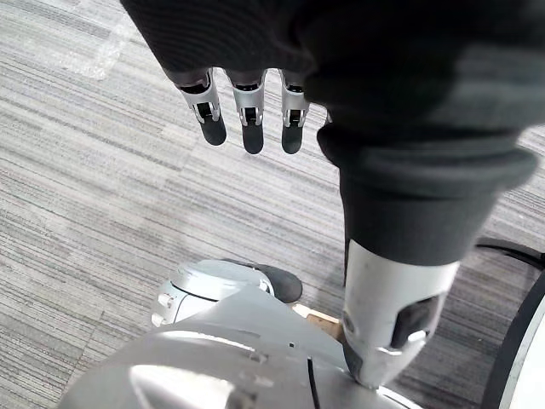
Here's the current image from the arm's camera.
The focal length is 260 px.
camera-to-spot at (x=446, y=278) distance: 0.070 m.
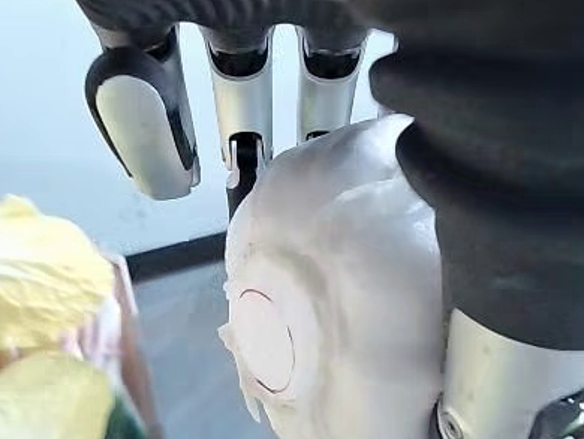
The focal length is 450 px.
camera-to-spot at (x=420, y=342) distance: 0.093 m.
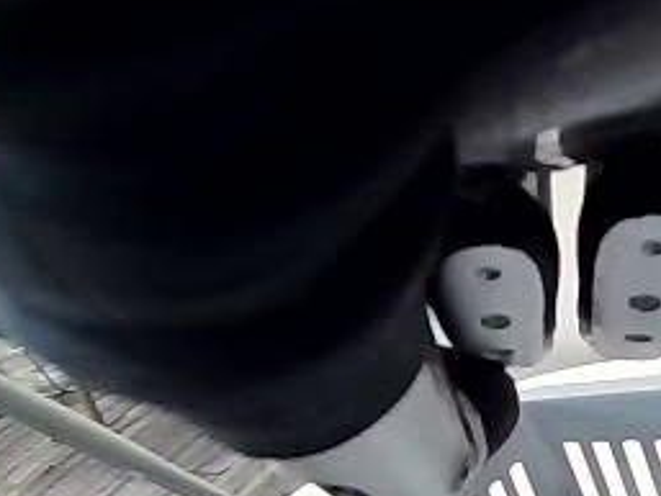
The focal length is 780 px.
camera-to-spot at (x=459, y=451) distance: 0.100 m.
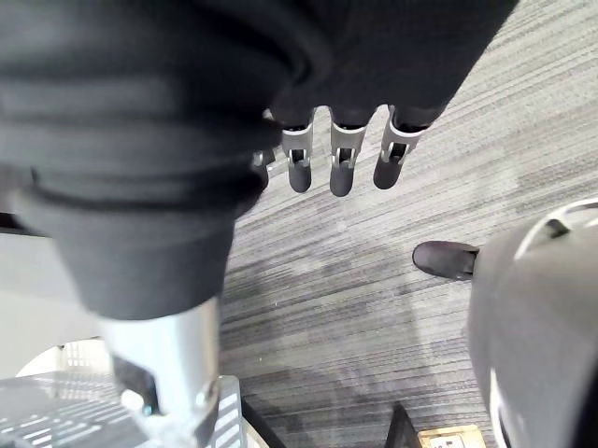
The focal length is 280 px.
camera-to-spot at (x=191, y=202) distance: 0.056 m.
